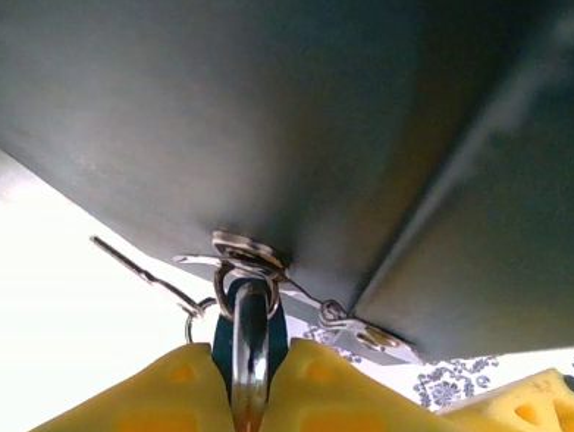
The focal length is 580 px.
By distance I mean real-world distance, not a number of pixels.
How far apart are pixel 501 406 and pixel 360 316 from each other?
3.5 centimetres

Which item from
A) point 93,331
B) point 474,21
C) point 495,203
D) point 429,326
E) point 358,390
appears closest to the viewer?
point 474,21

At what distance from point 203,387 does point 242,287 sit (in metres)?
0.018

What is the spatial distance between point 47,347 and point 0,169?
6.4cm

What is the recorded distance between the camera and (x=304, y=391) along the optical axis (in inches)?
3.05

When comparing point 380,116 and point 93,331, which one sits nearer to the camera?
point 380,116

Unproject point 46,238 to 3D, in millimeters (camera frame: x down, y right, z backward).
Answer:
(5, -52, -123)

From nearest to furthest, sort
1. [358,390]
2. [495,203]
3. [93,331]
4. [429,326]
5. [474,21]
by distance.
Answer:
[474,21]
[495,203]
[358,390]
[429,326]
[93,331]

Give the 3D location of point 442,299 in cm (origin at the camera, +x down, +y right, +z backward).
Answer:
(1.2, 2.3, -8.8)

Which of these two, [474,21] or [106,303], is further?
[106,303]

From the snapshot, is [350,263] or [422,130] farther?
[350,263]

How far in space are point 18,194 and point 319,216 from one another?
0.208ft

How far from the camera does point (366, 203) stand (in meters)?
0.067

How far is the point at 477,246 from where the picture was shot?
0.068 metres

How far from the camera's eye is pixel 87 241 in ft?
0.469

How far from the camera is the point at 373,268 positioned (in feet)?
0.283

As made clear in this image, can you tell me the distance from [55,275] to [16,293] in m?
0.014

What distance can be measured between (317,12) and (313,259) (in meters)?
0.056

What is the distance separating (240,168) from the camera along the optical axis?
0.068 m

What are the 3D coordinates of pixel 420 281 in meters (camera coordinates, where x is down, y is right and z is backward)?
(0.009, 0.019, -0.085)

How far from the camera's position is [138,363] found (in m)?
0.227

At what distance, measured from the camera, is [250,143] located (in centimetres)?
6.2

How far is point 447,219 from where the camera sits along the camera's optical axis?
6.4cm
